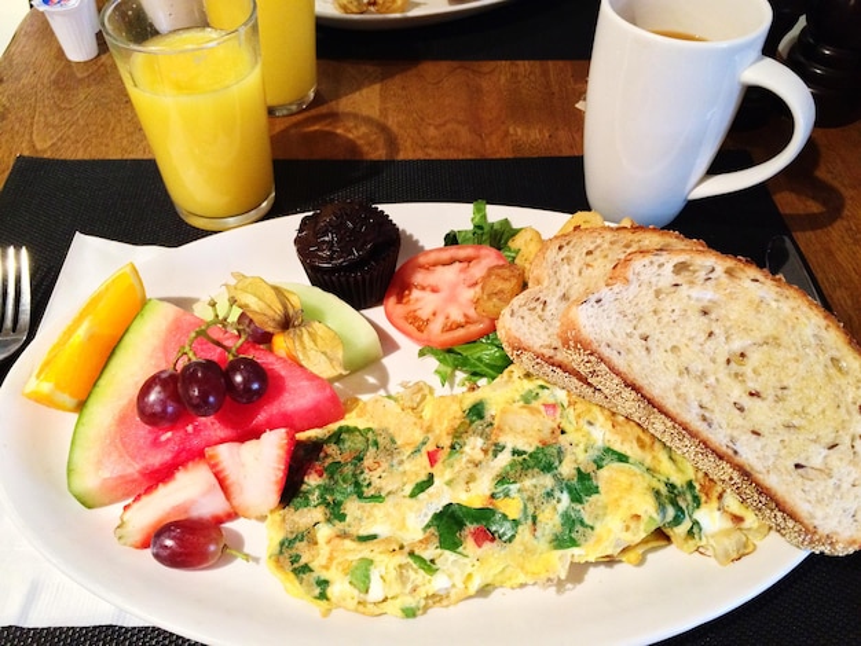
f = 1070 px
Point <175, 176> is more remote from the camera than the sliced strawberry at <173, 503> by 0.131 metres.
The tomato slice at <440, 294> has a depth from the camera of 0.504 metres.
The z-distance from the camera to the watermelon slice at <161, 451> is 0.436 metres.
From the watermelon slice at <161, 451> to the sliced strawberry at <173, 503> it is 0.027 metres.
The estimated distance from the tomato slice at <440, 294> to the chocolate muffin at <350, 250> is 0.048 metres.
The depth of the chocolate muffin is 0.490 metres.
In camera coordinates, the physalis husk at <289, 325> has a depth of 0.472 metres.
